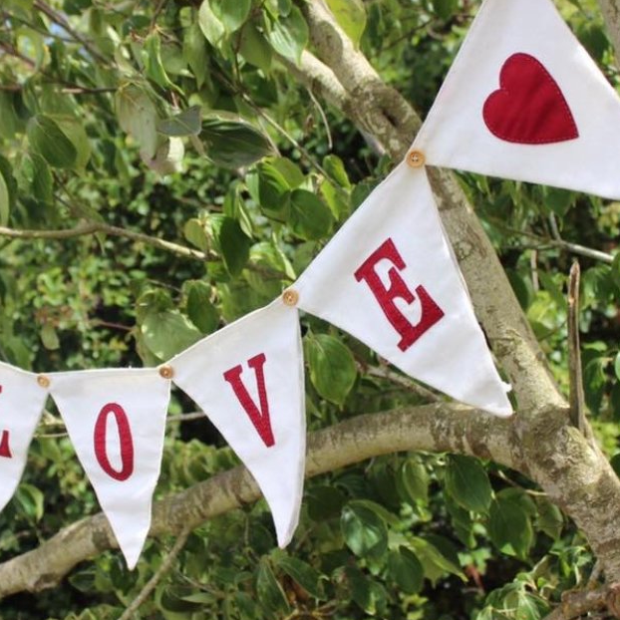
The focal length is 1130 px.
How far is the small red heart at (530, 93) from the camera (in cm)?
121.2
